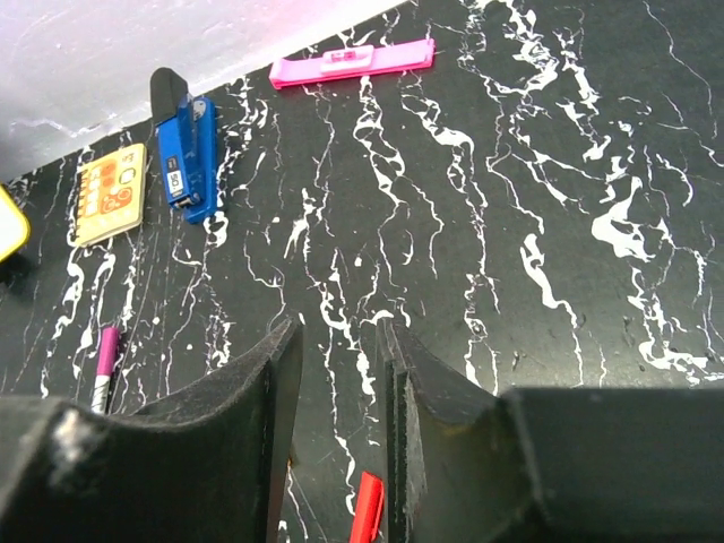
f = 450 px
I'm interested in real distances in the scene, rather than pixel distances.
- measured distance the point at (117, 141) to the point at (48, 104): 9 cm
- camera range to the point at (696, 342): 24 cm
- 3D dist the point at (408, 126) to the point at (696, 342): 25 cm
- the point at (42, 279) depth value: 46 cm
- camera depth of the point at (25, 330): 44 cm
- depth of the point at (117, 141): 51 cm
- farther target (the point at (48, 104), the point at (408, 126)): The point at (48, 104)
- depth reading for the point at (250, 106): 45 cm
